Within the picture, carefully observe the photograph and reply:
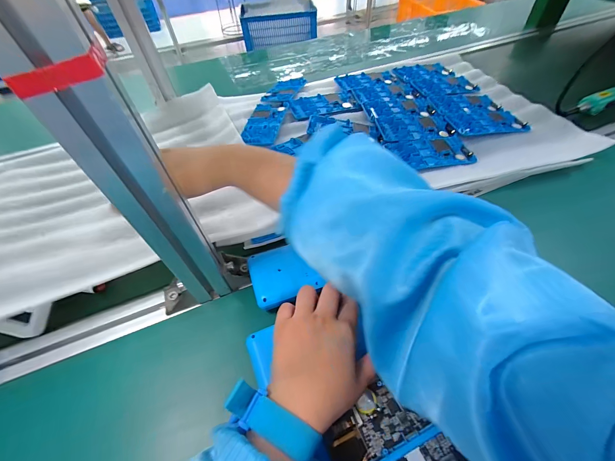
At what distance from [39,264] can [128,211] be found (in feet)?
0.79

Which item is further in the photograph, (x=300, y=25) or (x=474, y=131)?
(x=300, y=25)

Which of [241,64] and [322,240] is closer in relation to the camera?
[322,240]

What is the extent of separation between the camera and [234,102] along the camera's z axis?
0.59 meters

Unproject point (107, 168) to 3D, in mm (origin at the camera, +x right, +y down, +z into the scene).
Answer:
(-129, -39, 179)

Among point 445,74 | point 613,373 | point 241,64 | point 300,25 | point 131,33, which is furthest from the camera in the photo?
point 300,25

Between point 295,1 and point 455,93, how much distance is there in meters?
2.32

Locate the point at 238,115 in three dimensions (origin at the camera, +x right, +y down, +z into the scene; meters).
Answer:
(-0.140, -0.232, 0.558)

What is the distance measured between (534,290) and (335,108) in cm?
49.3

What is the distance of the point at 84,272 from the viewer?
1.134 ft

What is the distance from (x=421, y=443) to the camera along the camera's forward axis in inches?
8.88

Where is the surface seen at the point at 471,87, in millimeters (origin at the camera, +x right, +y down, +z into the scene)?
(345, -299, 578)

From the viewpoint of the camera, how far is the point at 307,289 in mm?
264

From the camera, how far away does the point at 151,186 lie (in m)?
0.20

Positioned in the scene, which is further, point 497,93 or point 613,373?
point 497,93

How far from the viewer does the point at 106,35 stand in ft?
1.47

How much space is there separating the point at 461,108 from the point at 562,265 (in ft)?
1.39

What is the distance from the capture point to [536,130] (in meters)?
0.49

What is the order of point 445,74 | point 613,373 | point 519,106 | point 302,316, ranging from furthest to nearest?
point 445,74
point 519,106
point 302,316
point 613,373

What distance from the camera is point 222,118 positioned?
0.52 meters

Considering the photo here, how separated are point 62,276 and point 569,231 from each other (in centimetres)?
89.7

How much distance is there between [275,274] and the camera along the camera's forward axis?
0.32 metres

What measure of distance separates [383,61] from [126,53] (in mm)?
600
